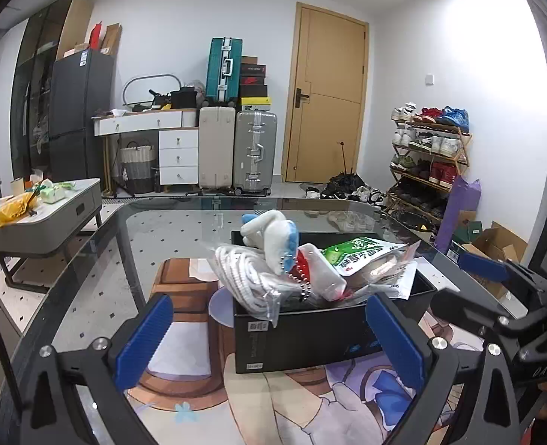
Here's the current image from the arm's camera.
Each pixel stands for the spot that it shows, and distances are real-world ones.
The segment joining the spot at <332, 170> and the spot at <404, 160> has a length of 3.5 ft.
The distance between the lens and the spot at <332, 170> is 8.7 ft.
Looking through the camera, the spot at <296, 216> is about 1.7 ft away.
When the spot at <112, 315> and the spot at <404, 160> are compared by distance to the camera, the closer is the spot at <112, 315>.
